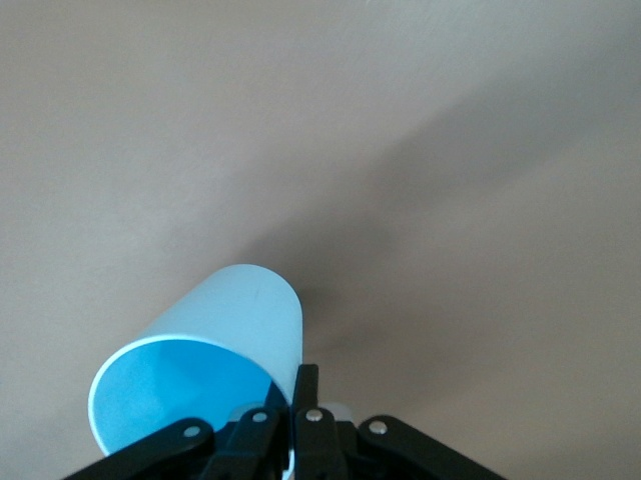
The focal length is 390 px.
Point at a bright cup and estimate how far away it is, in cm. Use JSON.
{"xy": [212, 354], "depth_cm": 20.5}
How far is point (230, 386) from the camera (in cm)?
19.5
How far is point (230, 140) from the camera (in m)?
0.339
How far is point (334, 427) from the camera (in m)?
0.112
